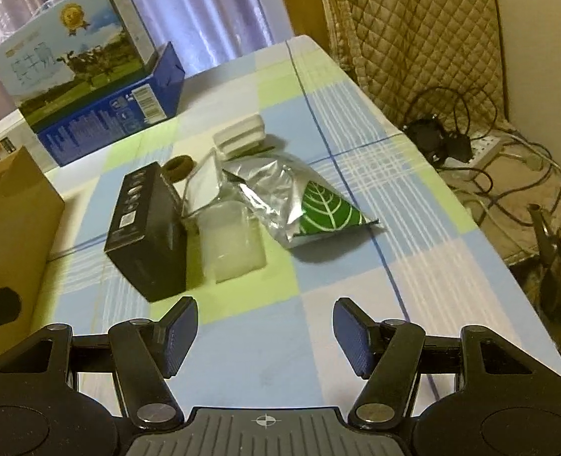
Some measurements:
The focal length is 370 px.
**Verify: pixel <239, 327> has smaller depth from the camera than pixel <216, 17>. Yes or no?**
Yes.

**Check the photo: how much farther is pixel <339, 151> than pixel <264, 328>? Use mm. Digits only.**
133

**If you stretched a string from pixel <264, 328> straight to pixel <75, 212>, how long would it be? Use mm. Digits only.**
405

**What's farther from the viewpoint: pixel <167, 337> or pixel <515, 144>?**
pixel <515, 144>

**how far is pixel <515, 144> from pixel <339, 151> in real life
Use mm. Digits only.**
628

